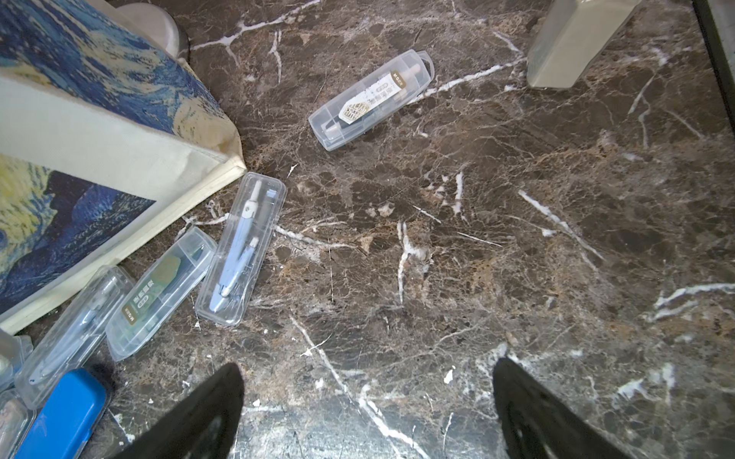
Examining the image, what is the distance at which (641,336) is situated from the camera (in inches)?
8.01

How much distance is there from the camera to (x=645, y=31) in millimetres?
249

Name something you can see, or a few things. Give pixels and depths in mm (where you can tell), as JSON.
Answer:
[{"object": "clear case", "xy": [370, 99]}, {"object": "marble table", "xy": [516, 238], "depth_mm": 231}]

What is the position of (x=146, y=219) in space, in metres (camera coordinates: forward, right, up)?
(0.242, -0.207, 0.007)

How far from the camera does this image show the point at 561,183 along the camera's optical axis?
0.768 feet

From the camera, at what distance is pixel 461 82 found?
0.267 m

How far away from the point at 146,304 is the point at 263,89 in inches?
9.65

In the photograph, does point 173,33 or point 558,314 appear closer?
point 558,314

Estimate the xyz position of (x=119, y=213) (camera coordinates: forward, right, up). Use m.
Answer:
(0.208, -0.200, 0.011)

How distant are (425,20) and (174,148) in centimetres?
28.3

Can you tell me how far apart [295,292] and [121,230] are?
159mm

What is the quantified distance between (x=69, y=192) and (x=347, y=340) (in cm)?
22.5

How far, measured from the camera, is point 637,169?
8.93 inches

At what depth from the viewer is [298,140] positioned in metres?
0.282

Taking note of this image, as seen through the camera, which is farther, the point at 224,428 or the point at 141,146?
the point at 141,146

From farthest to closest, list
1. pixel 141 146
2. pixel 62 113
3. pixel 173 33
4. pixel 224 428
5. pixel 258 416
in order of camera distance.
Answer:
1. pixel 173 33
2. pixel 258 416
3. pixel 141 146
4. pixel 62 113
5. pixel 224 428

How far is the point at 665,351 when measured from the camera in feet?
0.653

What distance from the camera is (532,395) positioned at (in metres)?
0.073
